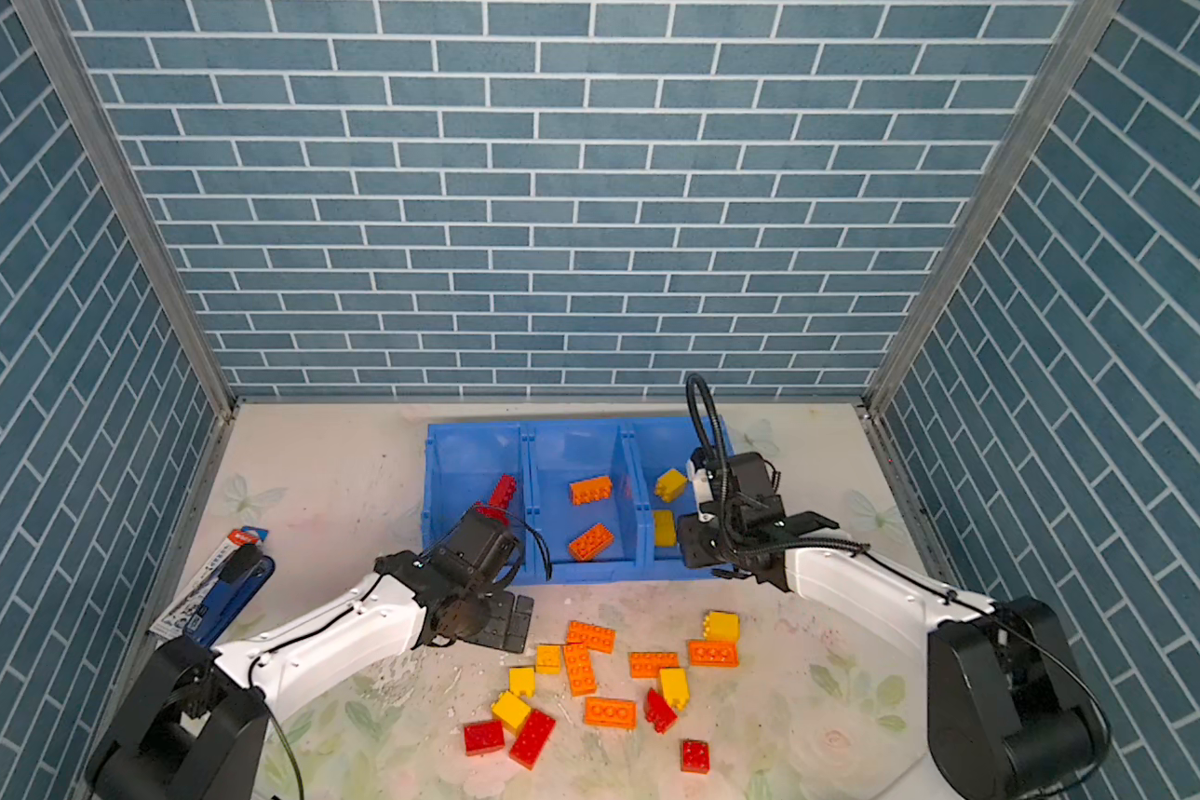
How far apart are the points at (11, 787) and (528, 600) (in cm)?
60.6
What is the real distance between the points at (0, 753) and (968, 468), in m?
1.307
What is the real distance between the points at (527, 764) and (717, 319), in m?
0.751
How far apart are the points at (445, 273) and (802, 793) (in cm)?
87.3
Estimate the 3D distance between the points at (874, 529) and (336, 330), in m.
0.941
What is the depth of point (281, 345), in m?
1.193
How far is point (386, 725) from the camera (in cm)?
87.6
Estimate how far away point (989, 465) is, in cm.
99.2
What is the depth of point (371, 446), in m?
1.187
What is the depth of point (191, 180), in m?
0.956
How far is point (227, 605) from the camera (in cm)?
96.9
